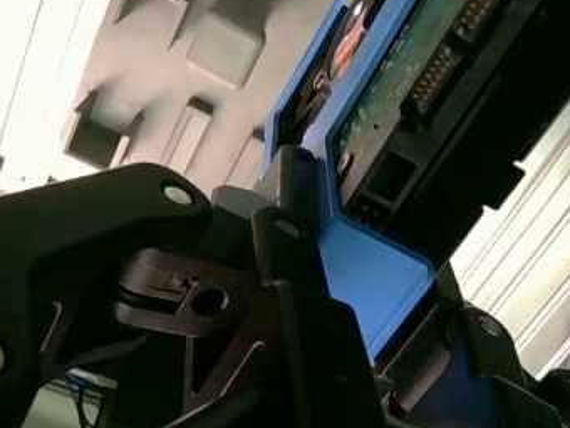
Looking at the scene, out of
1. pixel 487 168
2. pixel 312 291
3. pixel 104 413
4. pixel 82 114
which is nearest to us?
pixel 312 291

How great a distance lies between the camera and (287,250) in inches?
4.40

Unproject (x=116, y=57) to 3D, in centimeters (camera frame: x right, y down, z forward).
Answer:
(-11.0, -10.1, 44.5)

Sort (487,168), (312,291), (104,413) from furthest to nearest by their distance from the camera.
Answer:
(104,413) → (487,168) → (312,291)

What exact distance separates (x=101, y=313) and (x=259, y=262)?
0.027m

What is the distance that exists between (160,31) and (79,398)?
1.164 m

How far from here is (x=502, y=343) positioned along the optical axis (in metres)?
0.125

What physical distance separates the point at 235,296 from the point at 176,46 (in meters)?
0.352

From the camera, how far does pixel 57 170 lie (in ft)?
1.615

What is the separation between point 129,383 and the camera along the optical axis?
1.319 m

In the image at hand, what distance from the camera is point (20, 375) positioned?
0.069 m

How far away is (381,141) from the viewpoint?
5.30 inches

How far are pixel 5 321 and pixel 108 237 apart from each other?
0.025 m

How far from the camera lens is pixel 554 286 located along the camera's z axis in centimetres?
52.9

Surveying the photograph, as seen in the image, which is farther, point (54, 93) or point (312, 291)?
point (54, 93)

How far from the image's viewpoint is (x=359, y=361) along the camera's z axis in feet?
0.296

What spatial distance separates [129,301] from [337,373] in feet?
0.140

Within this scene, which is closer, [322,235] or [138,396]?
[322,235]

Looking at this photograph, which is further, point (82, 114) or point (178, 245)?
point (82, 114)

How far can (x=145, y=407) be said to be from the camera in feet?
4.230

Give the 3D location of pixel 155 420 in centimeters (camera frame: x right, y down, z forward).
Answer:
(-25.4, 40.4, 127.6)

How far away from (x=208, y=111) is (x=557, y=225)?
0.276m

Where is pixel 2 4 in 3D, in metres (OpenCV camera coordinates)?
(-0.181, -0.134, 0.441)
